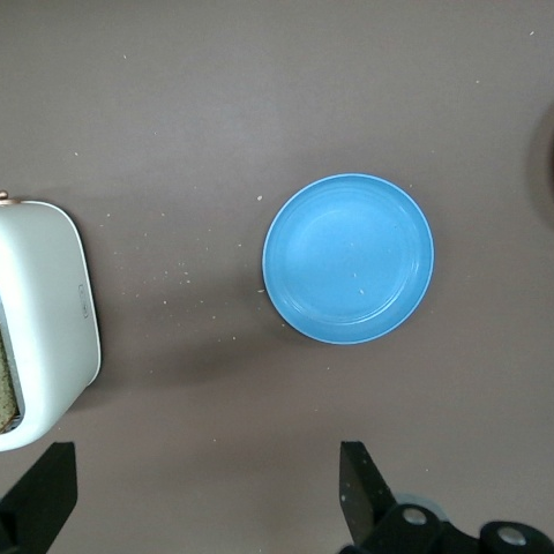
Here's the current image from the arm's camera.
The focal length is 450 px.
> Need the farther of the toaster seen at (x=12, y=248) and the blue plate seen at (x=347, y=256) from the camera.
The blue plate.
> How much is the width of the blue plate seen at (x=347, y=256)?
~0.198 meters.
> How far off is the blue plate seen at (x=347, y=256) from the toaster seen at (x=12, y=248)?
~0.357 meters.
